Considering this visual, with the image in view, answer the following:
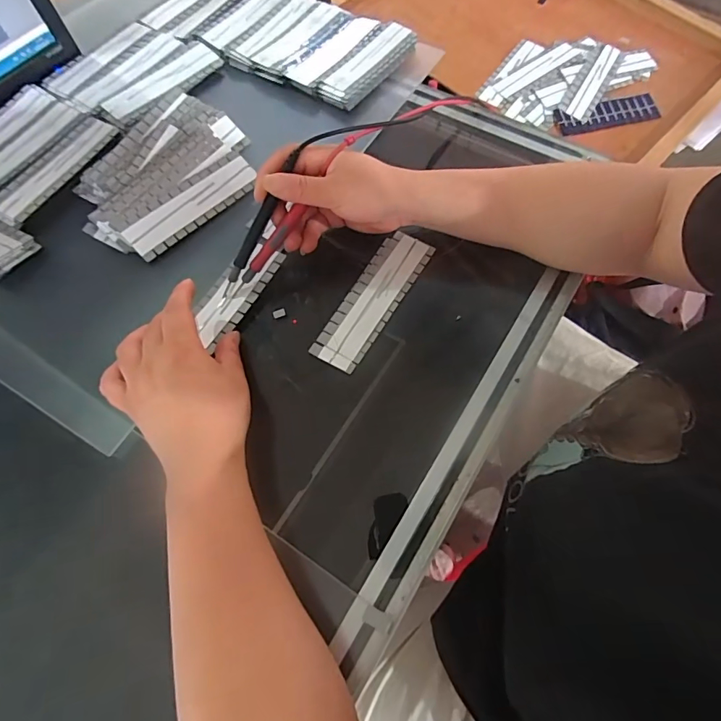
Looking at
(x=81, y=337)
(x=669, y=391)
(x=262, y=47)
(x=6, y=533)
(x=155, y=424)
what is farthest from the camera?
(x=262, y=47)

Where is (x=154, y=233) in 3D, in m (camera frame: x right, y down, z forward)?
(-0.175, -0.110, 0.390)

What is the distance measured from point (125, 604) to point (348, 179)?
32.5 centimetres

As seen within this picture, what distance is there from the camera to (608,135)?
50.6 cm

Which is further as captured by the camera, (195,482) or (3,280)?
(3,280)

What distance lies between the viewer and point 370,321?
36.2cm

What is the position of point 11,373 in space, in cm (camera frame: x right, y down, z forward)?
(-26.4, 0.8, 35.7)

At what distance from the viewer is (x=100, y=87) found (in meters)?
0.469

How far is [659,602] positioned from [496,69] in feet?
1.953

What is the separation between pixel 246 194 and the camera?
41.6 cm

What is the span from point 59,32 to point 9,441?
0.426m

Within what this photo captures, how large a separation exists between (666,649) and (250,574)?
0.947 ft

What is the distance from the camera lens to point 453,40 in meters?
0.568

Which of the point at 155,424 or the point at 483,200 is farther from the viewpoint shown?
the point at 483,200

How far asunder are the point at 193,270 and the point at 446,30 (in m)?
0.483

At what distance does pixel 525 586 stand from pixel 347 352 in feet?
0.783

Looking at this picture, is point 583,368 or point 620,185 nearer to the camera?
point 620,185

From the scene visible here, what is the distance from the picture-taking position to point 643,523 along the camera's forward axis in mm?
377

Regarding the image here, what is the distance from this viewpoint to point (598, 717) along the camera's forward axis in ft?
0.934

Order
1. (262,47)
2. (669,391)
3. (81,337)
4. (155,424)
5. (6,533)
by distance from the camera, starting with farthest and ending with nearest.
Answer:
1. (262,47)
2. (81,337)
3. (6,533)
4. (155,424)
5. (669,391)

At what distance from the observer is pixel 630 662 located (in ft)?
1.012

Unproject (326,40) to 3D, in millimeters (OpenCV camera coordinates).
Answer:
(-37, -365, 494)

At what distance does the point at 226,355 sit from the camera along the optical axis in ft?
1.076
